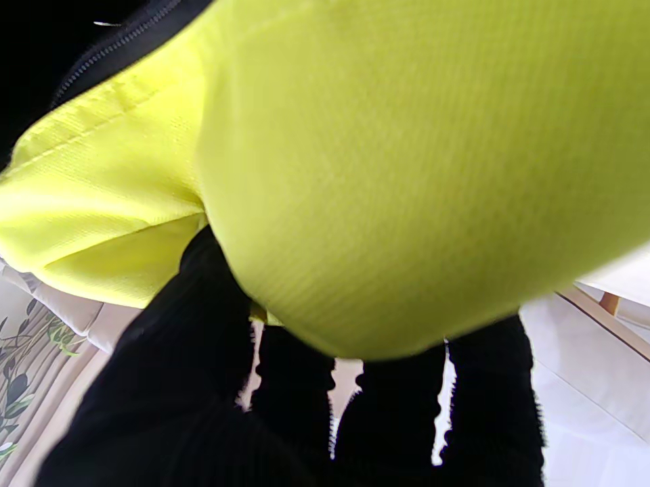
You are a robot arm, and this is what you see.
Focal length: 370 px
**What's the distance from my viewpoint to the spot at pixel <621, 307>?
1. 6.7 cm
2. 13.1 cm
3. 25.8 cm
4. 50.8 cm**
4. 50.8 cm

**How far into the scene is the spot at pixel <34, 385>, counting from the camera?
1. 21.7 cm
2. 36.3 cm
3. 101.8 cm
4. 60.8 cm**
4. 60.8 cm

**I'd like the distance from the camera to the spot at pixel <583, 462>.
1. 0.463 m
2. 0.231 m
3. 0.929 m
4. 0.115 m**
1. 0.463 m

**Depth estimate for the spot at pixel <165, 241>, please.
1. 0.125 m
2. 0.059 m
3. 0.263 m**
1. 0.125 m

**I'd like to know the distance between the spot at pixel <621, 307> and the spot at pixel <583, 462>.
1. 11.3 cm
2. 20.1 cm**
2. 20.1 cm

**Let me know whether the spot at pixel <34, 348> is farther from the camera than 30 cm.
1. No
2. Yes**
2. Yes

